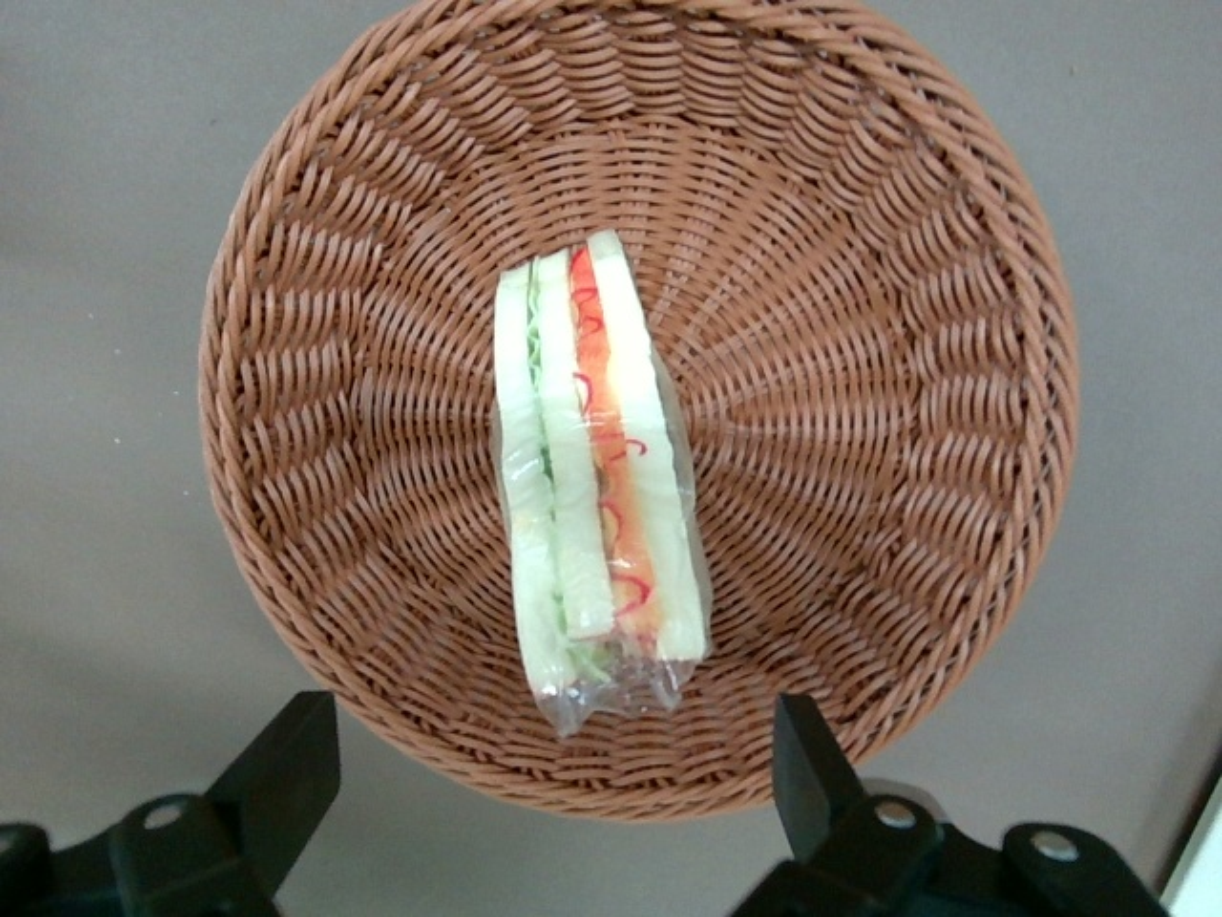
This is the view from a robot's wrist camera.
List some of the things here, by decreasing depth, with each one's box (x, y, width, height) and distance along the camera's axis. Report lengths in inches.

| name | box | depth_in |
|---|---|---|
| brown wicker basket | [200, 0, 877, 820] | 10.5 |
| wrapped sandwich | [495, 231, 215, 505] | 7.5 |

